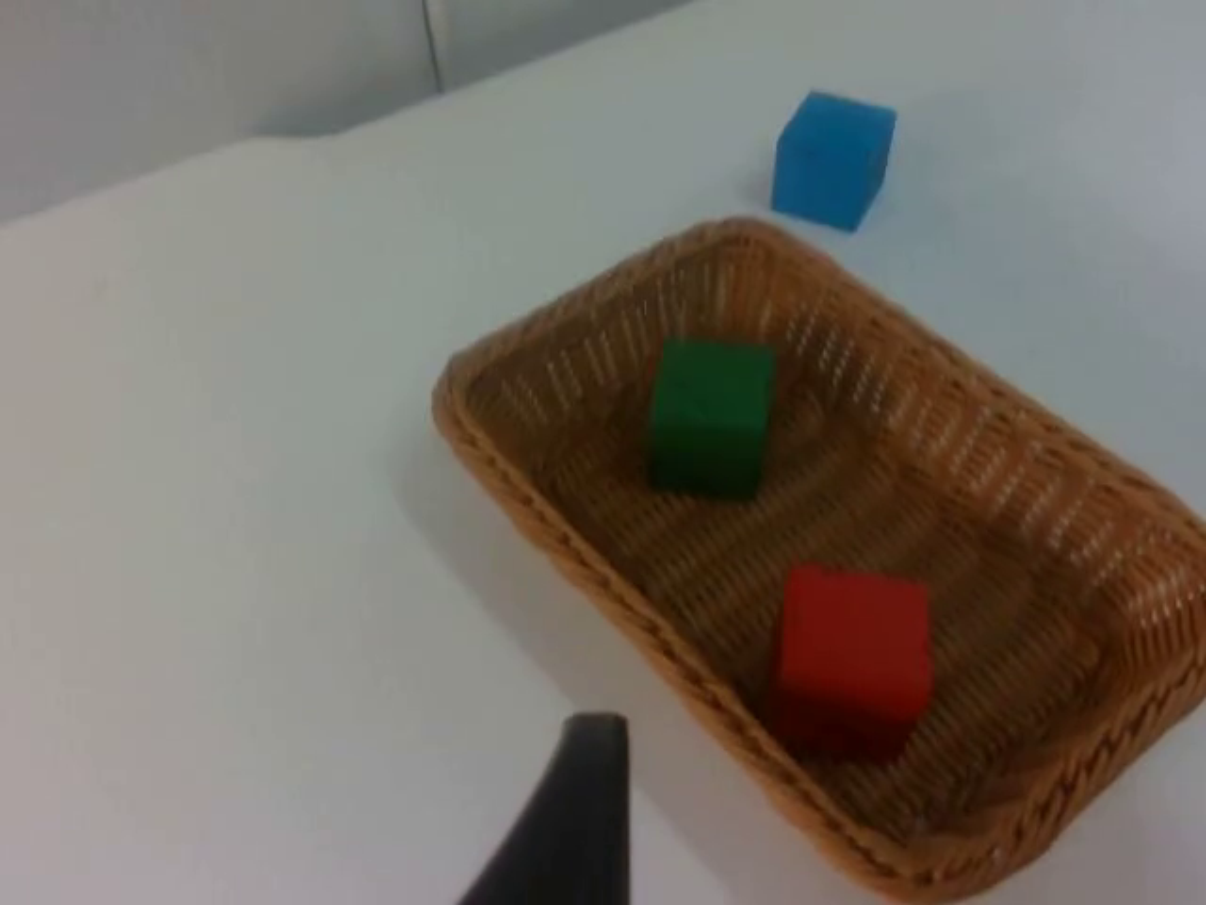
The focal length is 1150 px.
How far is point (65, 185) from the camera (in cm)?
67.5
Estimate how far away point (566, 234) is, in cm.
64.8
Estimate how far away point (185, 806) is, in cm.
44.0
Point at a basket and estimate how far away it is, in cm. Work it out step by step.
Location: (509, 472)
Edge pixels: (613, 268), (1106, 786)
Apparent span = √((1106 − 613)² + (786 − 268)²) = 715 px
True span ≈ 29.3 cm
Depth = focal length × true span ÷ apparent span = 1150 × 29.3 ÷ 715 = 47.1 cm
